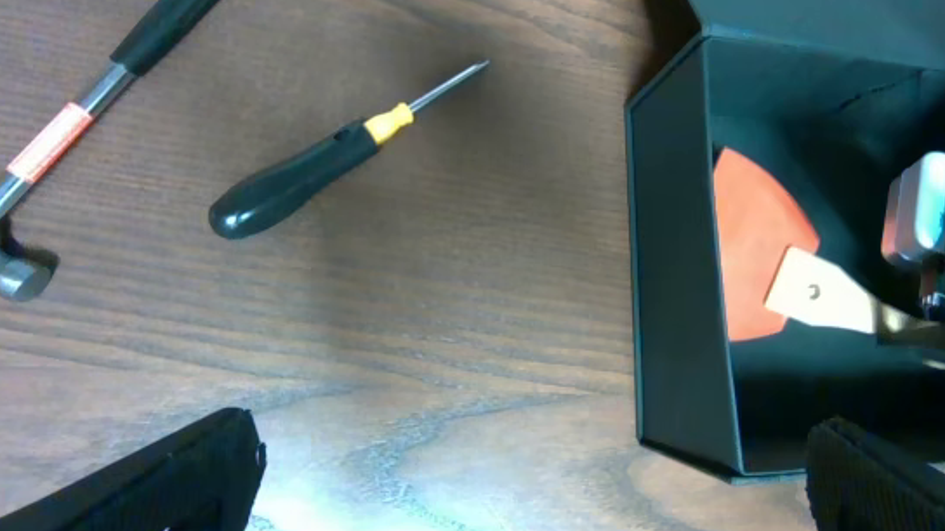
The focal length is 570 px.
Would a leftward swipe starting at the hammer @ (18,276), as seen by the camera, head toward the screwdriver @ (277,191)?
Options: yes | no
no
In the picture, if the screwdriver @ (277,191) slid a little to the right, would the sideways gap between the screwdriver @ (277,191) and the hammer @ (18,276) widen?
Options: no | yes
yes
